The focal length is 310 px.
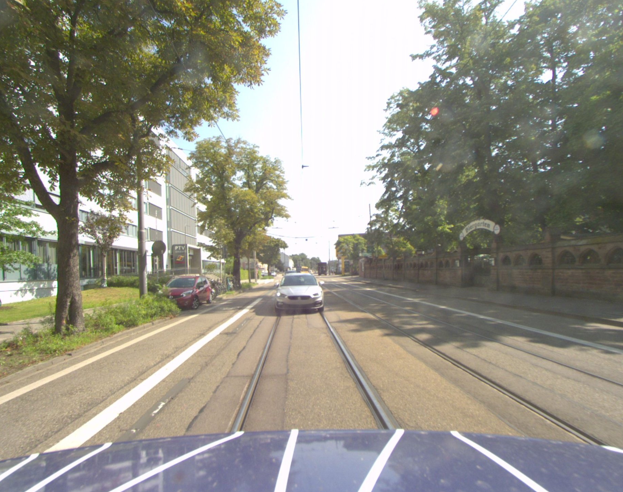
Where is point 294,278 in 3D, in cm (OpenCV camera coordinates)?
(-77, 139, 1297)

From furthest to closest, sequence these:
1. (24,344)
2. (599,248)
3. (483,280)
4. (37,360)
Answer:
1. (483,280)
2. (599,248)
3. (24,344)
4. (37,360)

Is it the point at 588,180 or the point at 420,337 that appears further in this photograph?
the point at 588,180

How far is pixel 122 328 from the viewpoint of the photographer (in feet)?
27.5

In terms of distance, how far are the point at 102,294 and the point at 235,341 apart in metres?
15.7

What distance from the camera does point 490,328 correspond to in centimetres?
811

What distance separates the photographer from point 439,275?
23220mm

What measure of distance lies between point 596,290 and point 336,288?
17.1 m

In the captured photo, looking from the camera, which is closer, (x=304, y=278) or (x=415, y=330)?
(x=415, y=330)

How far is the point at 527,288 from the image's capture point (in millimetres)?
14516

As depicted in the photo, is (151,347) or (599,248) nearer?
(151,347)

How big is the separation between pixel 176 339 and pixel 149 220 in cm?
3378

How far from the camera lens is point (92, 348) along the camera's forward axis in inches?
266

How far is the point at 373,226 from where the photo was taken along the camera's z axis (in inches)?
1703

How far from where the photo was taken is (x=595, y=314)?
380 inches

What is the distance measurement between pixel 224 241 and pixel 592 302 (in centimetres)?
2006

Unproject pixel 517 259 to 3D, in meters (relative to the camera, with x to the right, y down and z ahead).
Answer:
(9.71, 0.69, 15.35)

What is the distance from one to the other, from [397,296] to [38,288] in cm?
2168

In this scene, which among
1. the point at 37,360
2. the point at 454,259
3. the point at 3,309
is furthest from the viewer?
the point at 454,259

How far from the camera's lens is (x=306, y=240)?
46484 millimetres

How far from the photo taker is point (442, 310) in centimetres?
1155

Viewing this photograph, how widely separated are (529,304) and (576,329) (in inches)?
171

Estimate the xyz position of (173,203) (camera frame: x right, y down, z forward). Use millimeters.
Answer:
(-19415, -5908, 43218)
